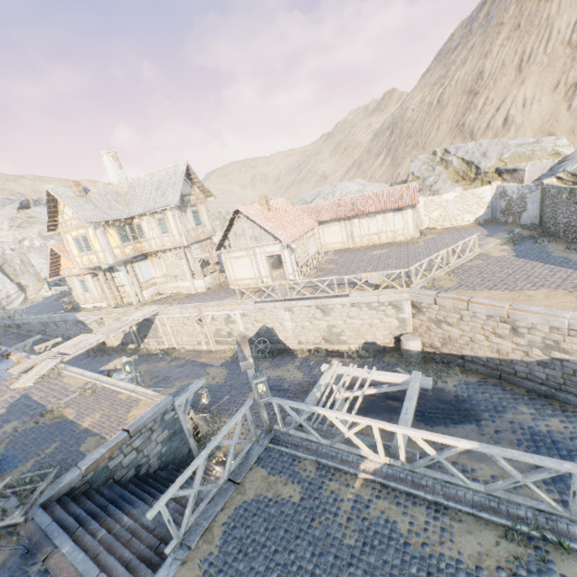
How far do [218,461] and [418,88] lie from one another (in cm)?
9649

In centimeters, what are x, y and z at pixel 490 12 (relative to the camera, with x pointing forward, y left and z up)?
(6245, -4364, 5965)

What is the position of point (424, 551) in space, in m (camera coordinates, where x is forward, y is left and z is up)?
(4.67, -2.20, -4.24)

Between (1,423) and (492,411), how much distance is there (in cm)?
1874

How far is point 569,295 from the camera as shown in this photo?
11.1 m

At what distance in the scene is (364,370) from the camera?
9765mm

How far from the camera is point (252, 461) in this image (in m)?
7.00

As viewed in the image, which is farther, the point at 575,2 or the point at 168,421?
the point at 575,2

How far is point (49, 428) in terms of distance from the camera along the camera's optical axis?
33.7ft

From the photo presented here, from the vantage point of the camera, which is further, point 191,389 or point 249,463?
point 191,389

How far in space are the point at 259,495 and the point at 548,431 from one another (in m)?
9.85

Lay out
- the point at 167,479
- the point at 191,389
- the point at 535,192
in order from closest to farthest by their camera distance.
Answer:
the point at 167,479 → the point at 191,389 → the point at 535,192

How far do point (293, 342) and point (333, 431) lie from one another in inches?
420

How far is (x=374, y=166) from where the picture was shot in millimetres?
68992

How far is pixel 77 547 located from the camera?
5935mm

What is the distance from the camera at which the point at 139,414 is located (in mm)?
9861

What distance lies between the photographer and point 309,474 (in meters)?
6.38

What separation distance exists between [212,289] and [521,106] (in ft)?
169

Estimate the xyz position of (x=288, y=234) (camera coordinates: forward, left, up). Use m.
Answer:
(20.11, -0.04, 3.74)

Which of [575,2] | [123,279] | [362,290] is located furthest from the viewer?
[575,2]

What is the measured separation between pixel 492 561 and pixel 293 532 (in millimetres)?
3173

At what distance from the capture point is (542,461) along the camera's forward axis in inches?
174
